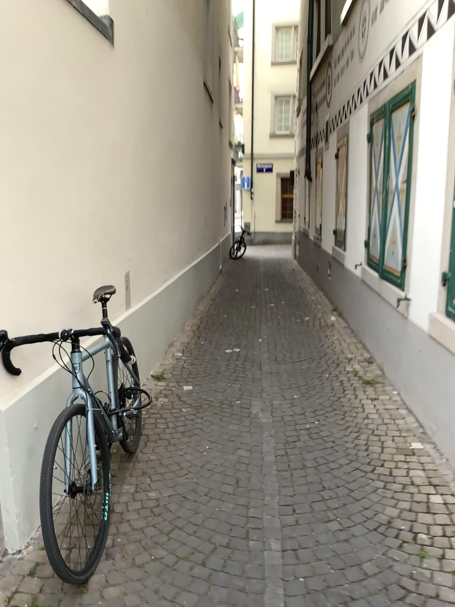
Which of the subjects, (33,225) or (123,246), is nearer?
(33,225)

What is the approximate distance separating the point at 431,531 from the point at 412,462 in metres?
0.64

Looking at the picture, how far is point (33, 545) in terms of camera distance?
216 centimetres

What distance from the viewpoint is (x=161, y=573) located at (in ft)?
6.80

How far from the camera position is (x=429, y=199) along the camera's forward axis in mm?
3334

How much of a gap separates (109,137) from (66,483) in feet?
7.32

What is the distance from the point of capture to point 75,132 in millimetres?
2795

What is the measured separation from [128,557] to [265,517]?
692 millimetres

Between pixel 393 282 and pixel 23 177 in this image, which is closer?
pixel 23 177

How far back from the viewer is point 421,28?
3369 mm

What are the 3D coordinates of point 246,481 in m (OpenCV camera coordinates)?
(0.10, 1.00, 2.81)

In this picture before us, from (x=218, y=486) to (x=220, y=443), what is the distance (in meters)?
0.52

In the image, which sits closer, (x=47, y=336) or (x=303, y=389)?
(x=47, y=336)

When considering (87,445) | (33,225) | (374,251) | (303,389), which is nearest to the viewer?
(87,445)

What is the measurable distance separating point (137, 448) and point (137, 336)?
4.24ft

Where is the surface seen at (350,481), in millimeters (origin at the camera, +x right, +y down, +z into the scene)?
(671, 985, 2771)

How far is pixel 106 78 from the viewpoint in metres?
3.29

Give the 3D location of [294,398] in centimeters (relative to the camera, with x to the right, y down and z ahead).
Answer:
(52, 77, 402)

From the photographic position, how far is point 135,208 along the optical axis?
3.98 meters

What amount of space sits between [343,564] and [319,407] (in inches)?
67.5

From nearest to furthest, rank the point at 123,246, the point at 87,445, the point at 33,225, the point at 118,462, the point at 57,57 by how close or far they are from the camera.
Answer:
the point at 87,445
the point at 33,225
the point at 57,57
the point at 118,462
the point at 123,246

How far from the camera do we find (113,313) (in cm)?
365

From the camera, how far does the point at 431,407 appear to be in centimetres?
319
